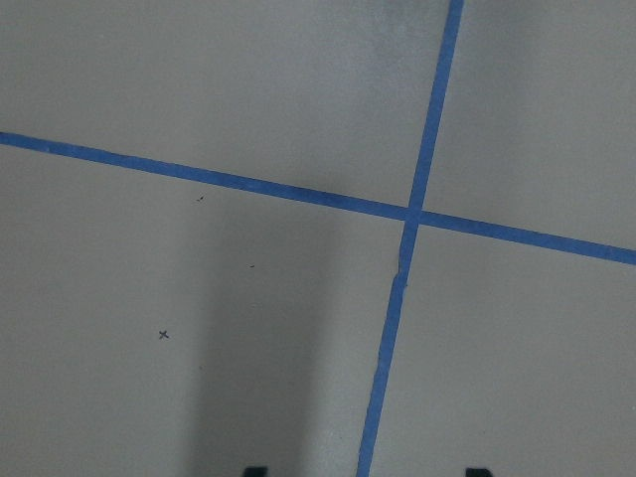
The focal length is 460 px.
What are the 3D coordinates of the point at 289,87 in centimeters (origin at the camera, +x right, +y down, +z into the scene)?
(-2.2, -11.3, 34.8)

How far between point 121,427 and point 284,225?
200 millimetres

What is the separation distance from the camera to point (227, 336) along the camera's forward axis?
0.35 metres

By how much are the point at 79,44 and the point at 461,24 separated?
0.964 feet

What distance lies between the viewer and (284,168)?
1.137ft

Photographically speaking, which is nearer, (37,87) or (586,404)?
(586,404)

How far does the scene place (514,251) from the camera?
334 millimetres

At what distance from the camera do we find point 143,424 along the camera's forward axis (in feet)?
1.15

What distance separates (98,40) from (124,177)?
110 millimetres

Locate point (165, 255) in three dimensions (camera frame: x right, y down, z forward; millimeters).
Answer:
(-118, 14, 352)

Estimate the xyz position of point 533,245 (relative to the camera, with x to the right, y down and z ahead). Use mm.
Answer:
(155, 6, 333)

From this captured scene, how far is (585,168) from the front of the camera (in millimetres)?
331

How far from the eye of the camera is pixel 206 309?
1.144ft

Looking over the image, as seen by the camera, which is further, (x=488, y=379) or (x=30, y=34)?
(x=30, y=34)

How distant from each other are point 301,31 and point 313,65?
1.09 inches

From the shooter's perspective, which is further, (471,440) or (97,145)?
(97,145)

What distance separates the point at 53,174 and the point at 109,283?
3.83 inches

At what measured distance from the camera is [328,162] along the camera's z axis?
344 millimetres

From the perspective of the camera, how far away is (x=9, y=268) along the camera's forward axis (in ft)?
1.18

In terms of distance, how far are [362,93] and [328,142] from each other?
1.74 inches

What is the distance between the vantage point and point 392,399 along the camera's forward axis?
0.34 metres
